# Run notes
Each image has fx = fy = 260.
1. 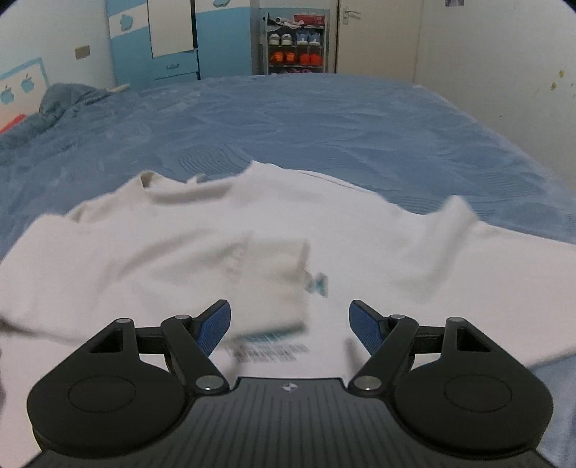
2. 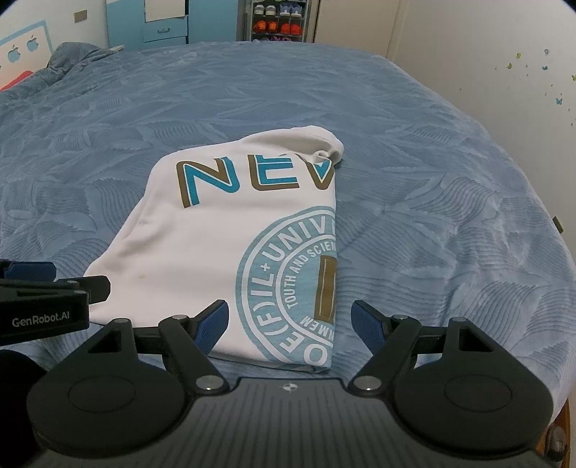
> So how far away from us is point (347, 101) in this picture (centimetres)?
57.5 centimetres.
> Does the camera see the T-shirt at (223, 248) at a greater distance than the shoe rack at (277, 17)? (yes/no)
No
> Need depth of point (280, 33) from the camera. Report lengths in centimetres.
The camera is 198.2 centimetres from point (280, 33).
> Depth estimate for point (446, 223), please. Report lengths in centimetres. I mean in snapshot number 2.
I'd say 34.7 centimetres.
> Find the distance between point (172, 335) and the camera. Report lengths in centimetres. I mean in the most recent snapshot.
I'd estimate 8.0 centimetres.
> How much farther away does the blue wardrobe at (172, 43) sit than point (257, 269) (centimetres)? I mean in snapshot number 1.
My estimate is 127.6 centimetres.
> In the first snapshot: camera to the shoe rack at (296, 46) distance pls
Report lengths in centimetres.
It's about 192.0 centimetres away.
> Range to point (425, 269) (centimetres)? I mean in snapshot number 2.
It's about 30.3 centimetres away.
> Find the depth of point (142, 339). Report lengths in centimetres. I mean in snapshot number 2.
Point (142, 339) sits about 8.0 centimetres away.
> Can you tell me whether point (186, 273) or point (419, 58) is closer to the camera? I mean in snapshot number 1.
Point (186, 273), I think.
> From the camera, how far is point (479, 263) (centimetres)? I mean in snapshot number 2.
Looks like 30.4 centimetres.
